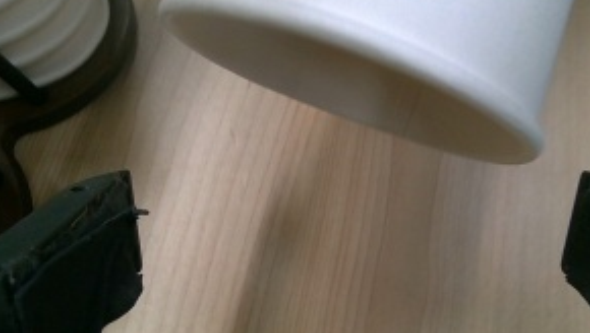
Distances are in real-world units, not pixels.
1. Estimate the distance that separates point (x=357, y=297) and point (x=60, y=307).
~0.123 m.
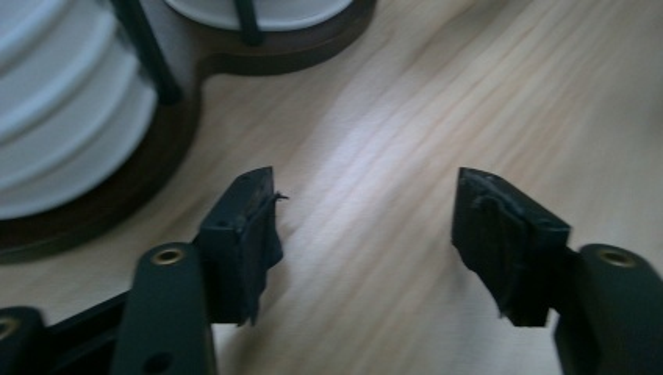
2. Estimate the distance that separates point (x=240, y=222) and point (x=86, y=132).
~0.047 m.
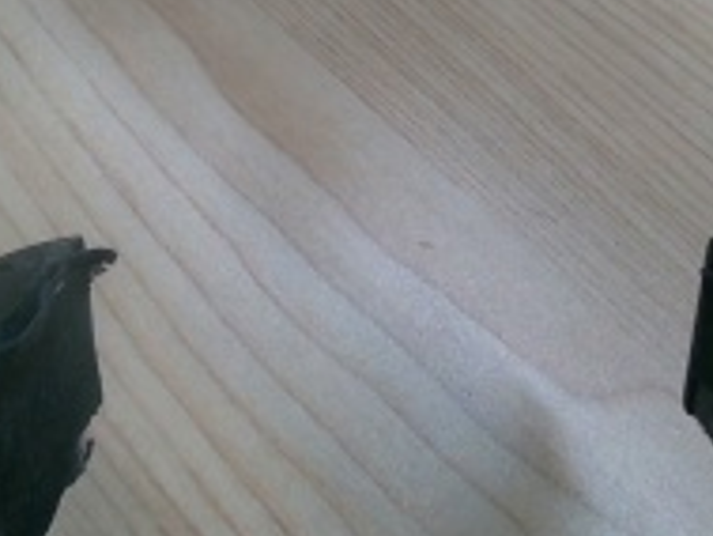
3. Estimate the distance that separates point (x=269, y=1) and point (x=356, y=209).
~0.050 m.
